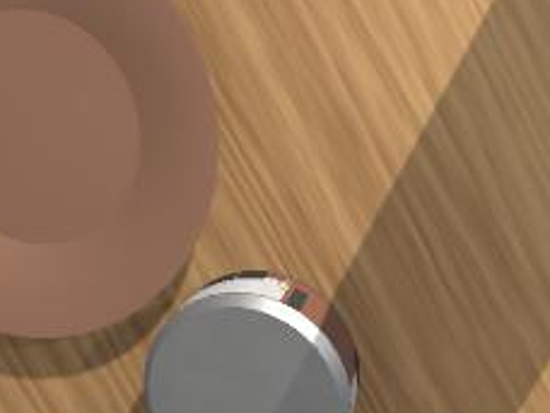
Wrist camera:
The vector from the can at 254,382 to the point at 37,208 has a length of 5.0 inches.
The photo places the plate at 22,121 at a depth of 11.2 inches.
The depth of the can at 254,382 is 9.9 inches.
